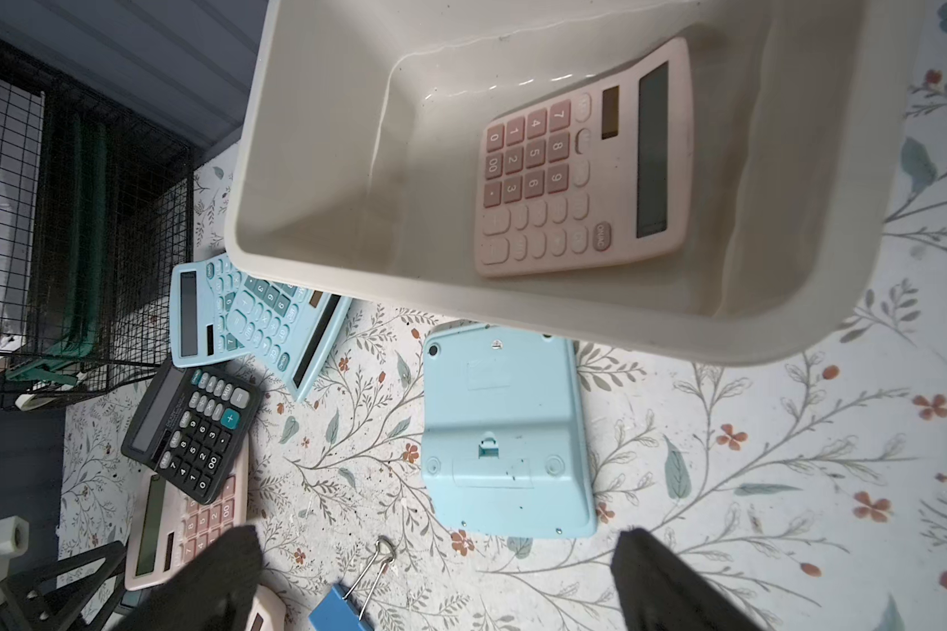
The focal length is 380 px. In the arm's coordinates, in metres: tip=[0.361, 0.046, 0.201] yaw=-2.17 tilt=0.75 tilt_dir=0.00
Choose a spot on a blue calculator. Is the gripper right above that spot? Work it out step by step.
Blue calculator: pixel (506, 433)
Where the gripper would land: (563, 452)
Offset right in the picture ≈ -0.038 m
Offset up in the picture ≈ 0.009 m
Picture right, in the arm's axes = (cos(yaw), sin(yaw)) = (cos(-2.17), sin(-2.17)) = (-0.564, -0.826)
Picture up, in the arm's axes = (-sin(yaw), cos(yaw)) = (0.826, -0.564)
Move = offset right × picture right + offset up × picture up = -0.038 × (-0.564, -0.826) + 0.009 × (0.826, -0.564) = (0.029, 0.026) m
Target = tip + move = (0.361, 0.046) + (0.029, 0.026) = (0.390, 0.072) m
Length of the move = √(0.029² + 0.026²) = 0.039 m
Lined up (within 0.02 m)? 0.039 ≥ 0.02, so no
